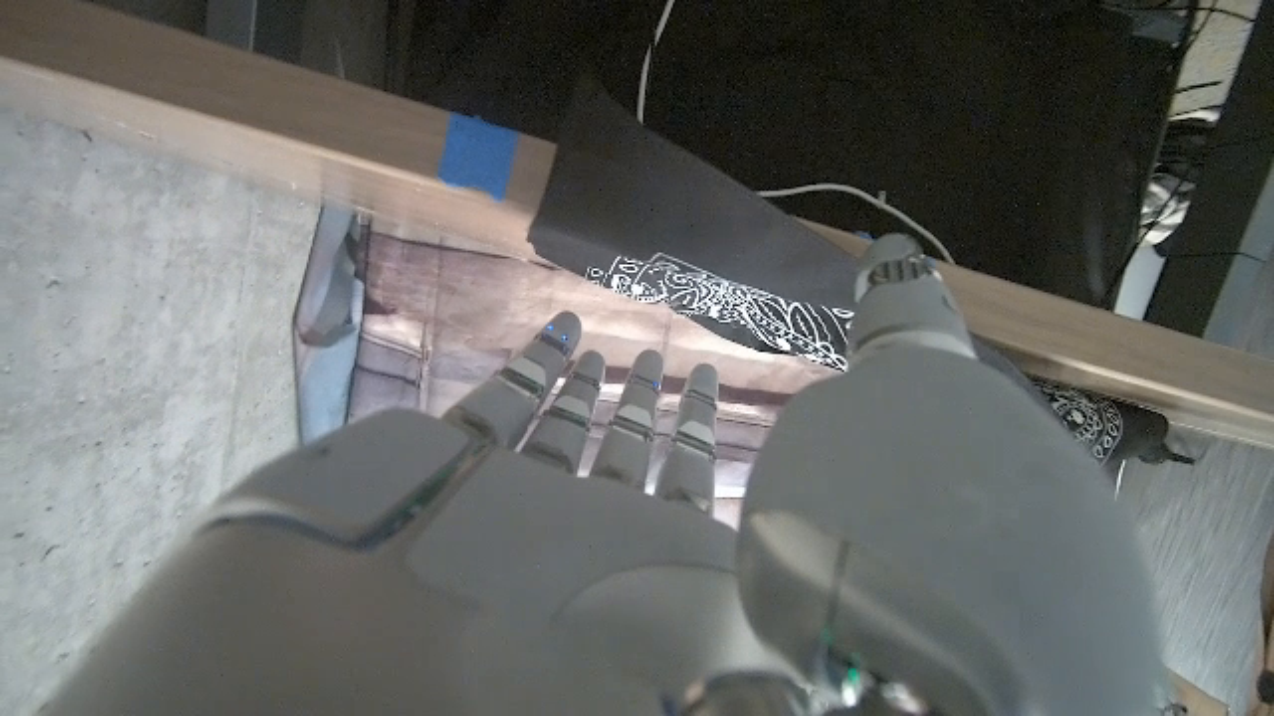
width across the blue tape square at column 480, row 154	2.5 cm
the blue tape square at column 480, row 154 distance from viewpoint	15.9 cm
